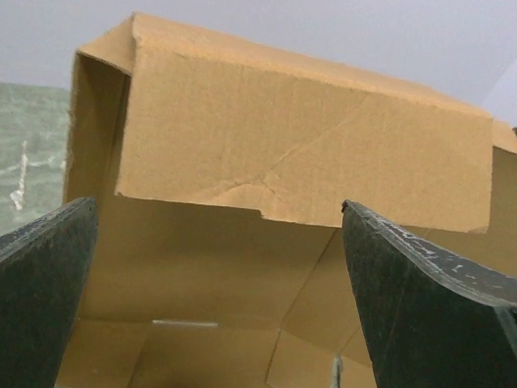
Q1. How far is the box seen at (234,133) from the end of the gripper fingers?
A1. ~34 mm

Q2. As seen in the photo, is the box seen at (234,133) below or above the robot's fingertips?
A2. above

